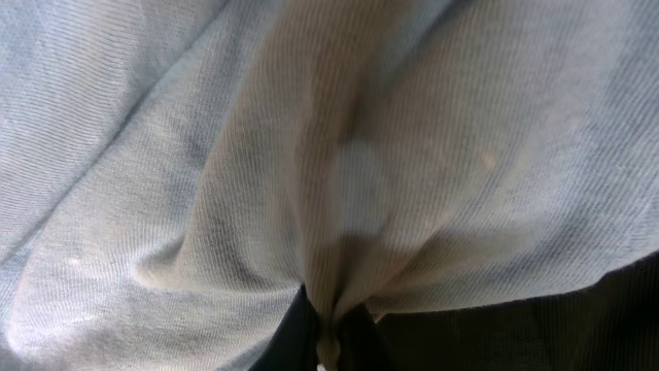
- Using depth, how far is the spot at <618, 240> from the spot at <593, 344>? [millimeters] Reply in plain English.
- Straight-line distance, the spot at <618, 240> to the spot at <593, 344>: 38 mm.
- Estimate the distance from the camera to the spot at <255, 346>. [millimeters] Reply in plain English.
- The distance from the camera to the spot at <255, 346> comes out to 109 mm.
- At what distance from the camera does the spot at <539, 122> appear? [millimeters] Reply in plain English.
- The depth of the spot at <539, 122> is 65 mm.
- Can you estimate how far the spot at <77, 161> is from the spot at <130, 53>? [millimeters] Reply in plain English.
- The distance separating the spot at <130, 53> and the spot at <77, 161> is roughly 35 mm.
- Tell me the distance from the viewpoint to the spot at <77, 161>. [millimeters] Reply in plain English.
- The spot at <77, 161> lies at roughly 85 mm from the camera.
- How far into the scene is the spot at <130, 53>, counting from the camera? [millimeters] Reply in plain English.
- The camera sees the spot at <130, 53> at a depth of 71 mm.
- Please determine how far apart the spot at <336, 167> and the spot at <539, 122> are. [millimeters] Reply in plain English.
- The segment joining the spot at <336, 167> and the spot at <539, 122> has a length of 42 mm.
